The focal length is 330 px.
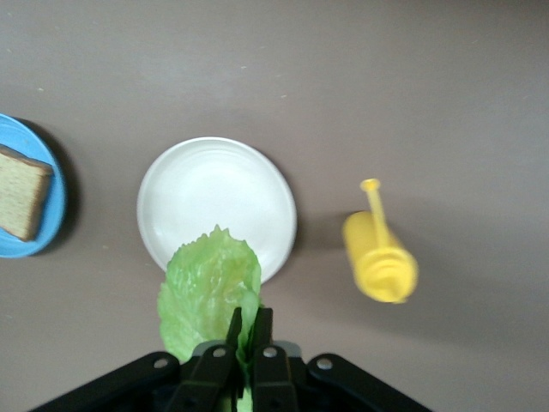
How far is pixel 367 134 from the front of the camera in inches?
15.31

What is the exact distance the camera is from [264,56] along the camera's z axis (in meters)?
0.387

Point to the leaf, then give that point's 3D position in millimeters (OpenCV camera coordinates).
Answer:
(208, 287), at (-34, 40, 163)

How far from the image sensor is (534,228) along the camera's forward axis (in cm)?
38.4

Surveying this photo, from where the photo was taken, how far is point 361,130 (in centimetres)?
38.9

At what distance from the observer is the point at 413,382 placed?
44.5cm

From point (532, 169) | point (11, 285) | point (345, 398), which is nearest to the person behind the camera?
point (345, 398)

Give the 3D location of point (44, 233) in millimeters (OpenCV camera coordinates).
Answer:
(-324, 37, 458)

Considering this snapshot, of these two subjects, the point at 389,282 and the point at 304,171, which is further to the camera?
the point at 304,171

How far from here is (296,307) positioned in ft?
1.466

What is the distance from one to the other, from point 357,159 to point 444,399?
346 mm

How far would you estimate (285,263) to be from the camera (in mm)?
436

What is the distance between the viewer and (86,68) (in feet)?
1.373

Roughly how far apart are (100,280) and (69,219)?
0.098m

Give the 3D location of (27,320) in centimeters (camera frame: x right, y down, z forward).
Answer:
(-38.9, 17.6, 51.2)

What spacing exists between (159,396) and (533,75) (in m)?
0.450

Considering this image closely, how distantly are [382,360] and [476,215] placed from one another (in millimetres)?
225

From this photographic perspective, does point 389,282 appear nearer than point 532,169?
Yes
